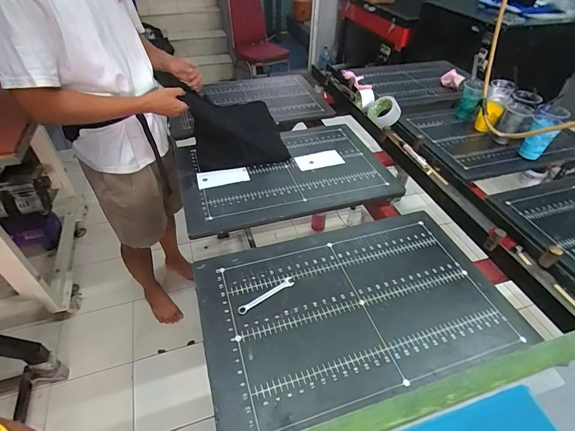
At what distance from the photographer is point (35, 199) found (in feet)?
5.93

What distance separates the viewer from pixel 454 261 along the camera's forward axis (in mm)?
754

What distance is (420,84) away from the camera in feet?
5.05

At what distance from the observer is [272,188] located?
0.93 meters

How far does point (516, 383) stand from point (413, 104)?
1174 mm

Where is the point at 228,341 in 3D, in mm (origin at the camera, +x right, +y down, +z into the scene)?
(-106, 227, 597)

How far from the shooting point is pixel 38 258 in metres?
1.94

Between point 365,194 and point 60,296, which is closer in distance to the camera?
point 365,194

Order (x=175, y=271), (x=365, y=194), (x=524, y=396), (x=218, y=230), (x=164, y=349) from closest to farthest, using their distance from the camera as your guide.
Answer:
(x=524, y=396)
(x=218, y=230)
(x=365, y=194)
(x=164, y=349)
(x=175, y=271)

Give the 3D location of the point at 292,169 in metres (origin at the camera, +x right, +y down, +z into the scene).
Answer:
(0.015, -0.140, 1.011)

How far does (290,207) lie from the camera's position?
87.1cm

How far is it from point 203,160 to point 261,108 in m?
0.34

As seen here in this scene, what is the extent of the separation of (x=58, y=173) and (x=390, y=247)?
6.812 feet

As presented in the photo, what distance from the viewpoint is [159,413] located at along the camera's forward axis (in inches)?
51.86

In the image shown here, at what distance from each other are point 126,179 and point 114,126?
6.38 inches

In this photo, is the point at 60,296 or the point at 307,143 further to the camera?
the point at 60,296

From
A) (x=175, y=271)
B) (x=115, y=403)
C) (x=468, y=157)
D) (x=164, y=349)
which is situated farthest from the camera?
(x=175, y=271)

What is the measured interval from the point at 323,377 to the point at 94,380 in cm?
131.9

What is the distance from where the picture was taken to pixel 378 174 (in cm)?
99.1

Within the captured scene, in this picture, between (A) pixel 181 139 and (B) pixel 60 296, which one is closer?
(A) pixel 181 139

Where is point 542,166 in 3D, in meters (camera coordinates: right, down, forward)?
(0.828, -0.160, 1.071)

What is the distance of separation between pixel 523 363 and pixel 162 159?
3.575 feet

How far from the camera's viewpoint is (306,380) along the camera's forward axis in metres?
0.55
